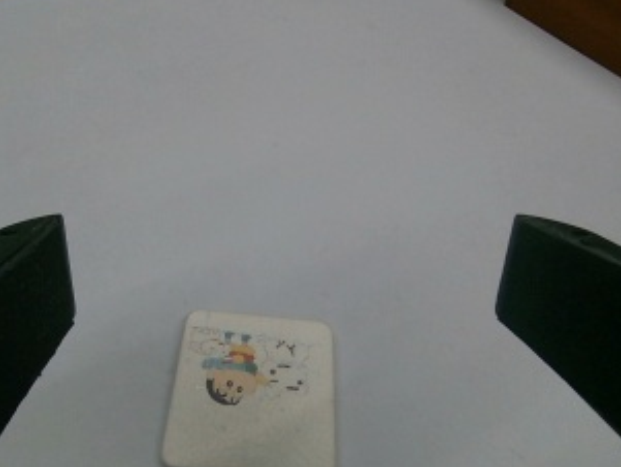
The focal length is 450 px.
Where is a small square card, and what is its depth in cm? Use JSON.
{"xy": [250, 418], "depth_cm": 15.7}
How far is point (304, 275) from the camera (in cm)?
19.6
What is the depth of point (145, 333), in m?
0.18
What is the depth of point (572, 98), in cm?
28.9
